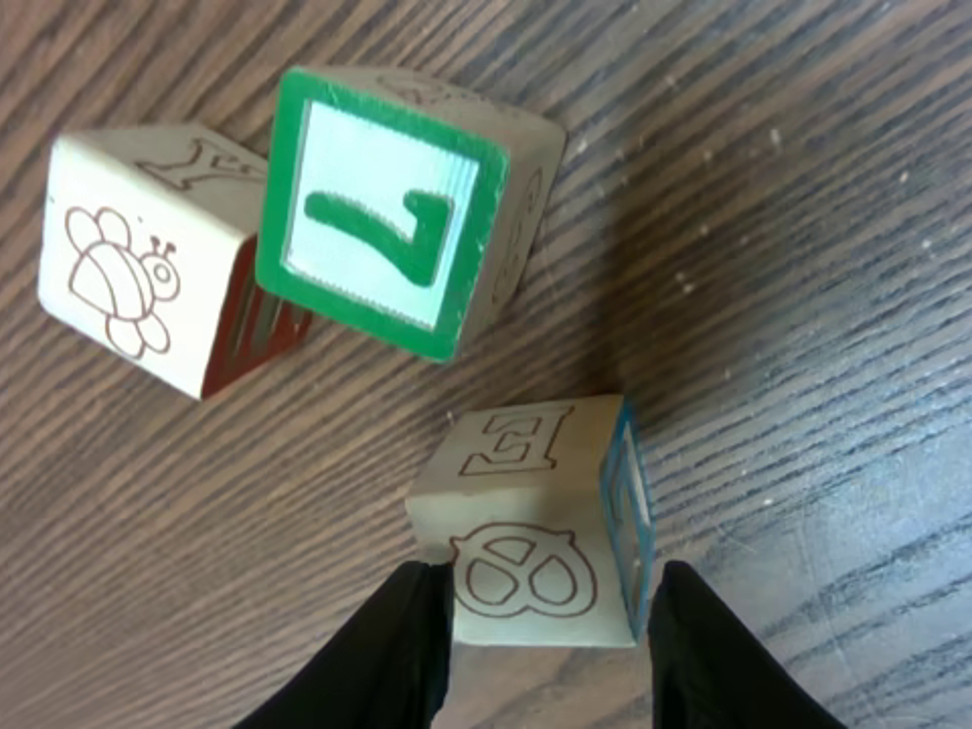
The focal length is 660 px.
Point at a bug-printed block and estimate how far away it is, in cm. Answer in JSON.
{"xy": [146, 282], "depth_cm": 9.4}
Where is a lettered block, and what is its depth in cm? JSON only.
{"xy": [529, 495], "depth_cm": 9.2}
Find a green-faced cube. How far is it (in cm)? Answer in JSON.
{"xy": [412, 165], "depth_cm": 7.7}
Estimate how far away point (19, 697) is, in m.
0.212
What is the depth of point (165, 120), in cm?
11.7
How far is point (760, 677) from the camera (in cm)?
6.3
